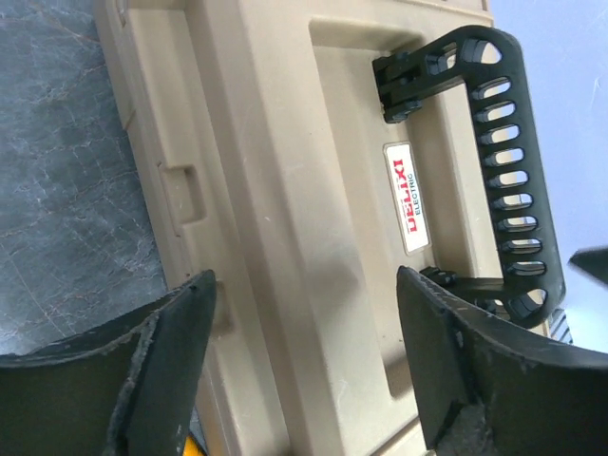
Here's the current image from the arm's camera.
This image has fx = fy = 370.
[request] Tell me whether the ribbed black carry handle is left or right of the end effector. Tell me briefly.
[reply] Right for the ribbed black carry handle.
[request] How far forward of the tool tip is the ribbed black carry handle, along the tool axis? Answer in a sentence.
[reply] It's 10.1 cm.
